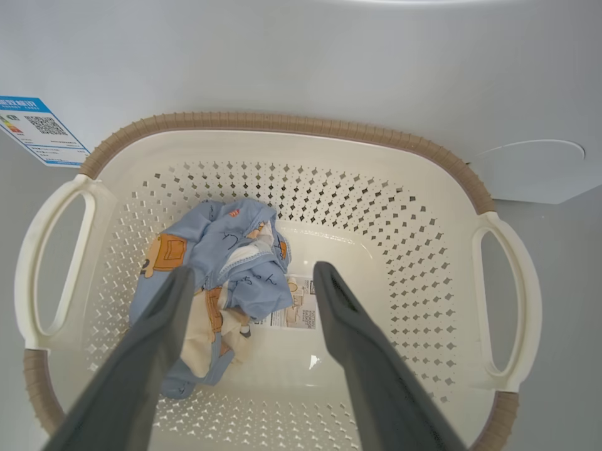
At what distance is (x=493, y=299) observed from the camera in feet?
1.128

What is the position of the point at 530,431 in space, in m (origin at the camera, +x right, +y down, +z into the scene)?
(0.210, 0.190, 0.303)

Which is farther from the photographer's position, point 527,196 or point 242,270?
point 527,196

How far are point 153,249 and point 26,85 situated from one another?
0.144m

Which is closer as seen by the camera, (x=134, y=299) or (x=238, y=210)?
(x=134, y=299)

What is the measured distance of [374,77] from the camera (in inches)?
7.55

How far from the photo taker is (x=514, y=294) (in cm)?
35.0

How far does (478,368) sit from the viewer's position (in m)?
0.206

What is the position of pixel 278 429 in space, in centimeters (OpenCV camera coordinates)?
(-1.7, 14.7, 22.3)

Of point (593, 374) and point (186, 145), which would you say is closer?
point (186, 145)

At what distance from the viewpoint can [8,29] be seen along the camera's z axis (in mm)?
142

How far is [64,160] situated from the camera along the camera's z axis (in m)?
0.277

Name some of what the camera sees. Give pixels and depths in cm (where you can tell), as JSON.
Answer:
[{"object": "blue energy sticker", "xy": [28, 128], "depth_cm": 22.5}, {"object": "paper label", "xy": [298, 303]}, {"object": "clothes", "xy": [219, 263], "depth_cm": 24.8}]

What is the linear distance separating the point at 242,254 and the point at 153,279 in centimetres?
7.3

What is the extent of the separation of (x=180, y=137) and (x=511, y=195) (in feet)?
1.125

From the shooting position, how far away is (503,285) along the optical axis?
1.153 ft

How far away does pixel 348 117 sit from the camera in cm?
22.7

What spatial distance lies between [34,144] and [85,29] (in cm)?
16.7
